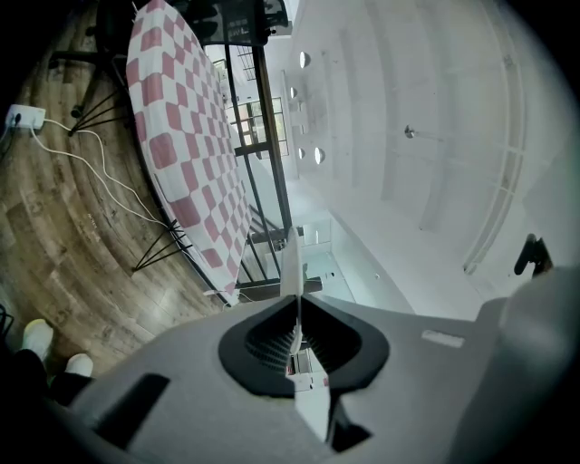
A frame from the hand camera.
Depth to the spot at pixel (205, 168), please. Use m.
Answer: 0.455 m
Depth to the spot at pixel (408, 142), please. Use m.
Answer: 2.184 m
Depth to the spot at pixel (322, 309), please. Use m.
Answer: 0.080 m
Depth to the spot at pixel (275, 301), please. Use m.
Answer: 0.096 m
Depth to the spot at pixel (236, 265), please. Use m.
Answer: 0.603 m
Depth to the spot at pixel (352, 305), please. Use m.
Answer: 0.080 m
